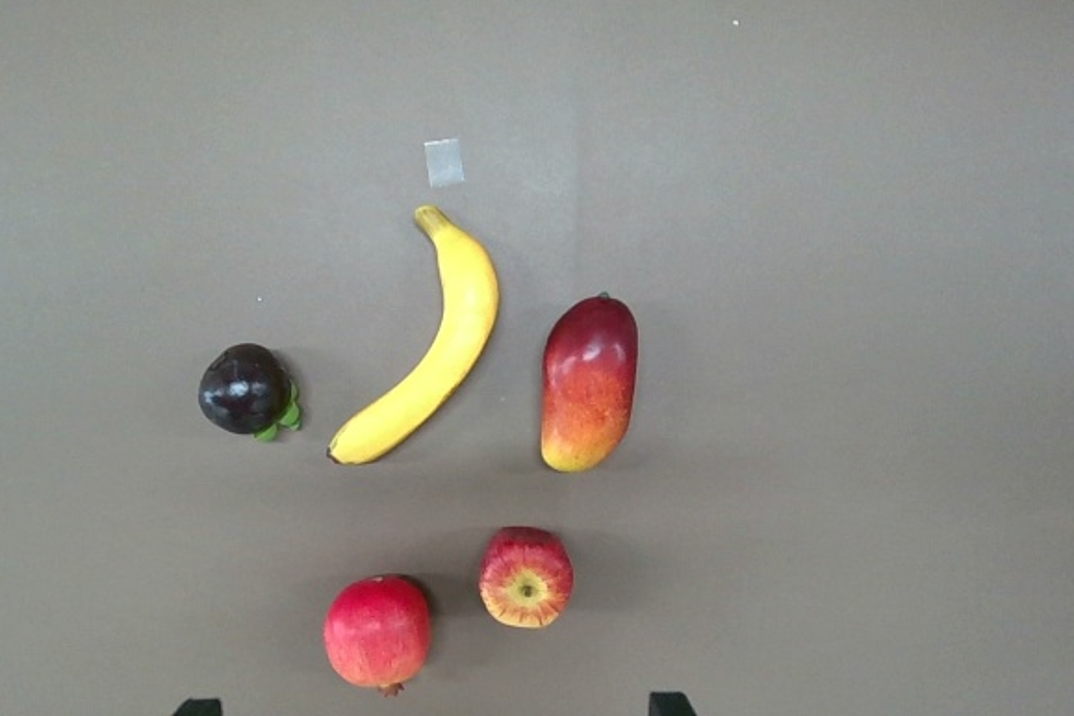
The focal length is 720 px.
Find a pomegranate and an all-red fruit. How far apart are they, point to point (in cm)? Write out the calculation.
Pomegranate: at (379, 618), depth ≈ 49.5 cm
All-red fruit: at (527, 575), depth ≈ 48.5 cm
Gap across the image ≈ 10.6 cm
Depth gap = 49.5 − 48.5 = 1.0 cm
Distance = √(gap across the image² + depth gap²) = √(10.6² + 1.0²) = 10.6 cm
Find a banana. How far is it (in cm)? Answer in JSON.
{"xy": [383, 423], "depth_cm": 49.6}
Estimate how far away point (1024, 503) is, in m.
0.53
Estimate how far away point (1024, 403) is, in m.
0.52
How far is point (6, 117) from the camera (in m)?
0.49
